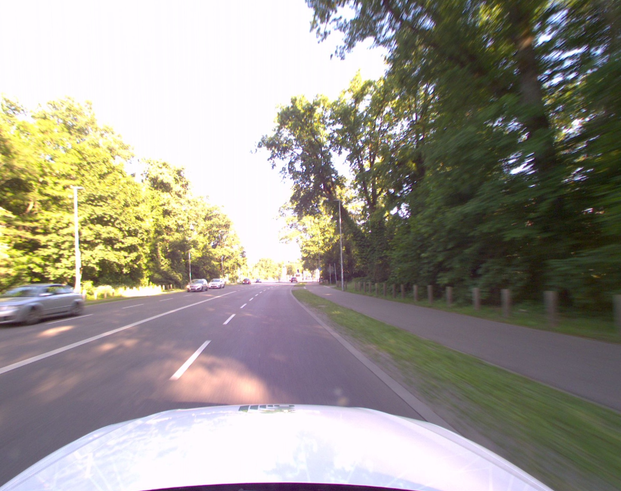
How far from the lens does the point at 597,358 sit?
6.17 meters

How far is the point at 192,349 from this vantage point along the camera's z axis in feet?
22.2

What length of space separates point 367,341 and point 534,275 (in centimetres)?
852

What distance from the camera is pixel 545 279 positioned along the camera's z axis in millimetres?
12324

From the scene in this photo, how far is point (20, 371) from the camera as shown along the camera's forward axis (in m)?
4.86

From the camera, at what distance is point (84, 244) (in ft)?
86.5

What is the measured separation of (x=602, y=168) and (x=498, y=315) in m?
4.55

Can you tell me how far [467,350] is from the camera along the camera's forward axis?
6.83 meters

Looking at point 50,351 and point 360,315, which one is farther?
point 360,315

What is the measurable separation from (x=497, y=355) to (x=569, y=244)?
8.20 meters

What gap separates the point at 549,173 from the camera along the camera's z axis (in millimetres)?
11072

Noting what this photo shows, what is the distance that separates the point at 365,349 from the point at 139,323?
24.7 ft

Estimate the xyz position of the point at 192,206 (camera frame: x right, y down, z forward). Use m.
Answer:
(-18.54, -5.88, 51.50)

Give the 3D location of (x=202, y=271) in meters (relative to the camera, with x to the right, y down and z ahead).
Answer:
(-23.73, 5.60, 71.53)

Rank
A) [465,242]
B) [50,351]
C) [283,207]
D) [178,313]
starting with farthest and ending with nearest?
[283,207]
[465,242]
[178,313]
[50,351]

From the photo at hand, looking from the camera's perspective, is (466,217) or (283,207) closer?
(466,217)

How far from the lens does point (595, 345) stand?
7.22m

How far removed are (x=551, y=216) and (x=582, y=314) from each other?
10.5 ft

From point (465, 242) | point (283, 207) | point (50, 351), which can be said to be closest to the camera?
point (50, 351)

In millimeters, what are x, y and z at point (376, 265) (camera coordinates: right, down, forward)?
(5397, 1741, 30379)

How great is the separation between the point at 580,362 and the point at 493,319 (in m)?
5.23

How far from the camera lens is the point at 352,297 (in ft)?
75.9
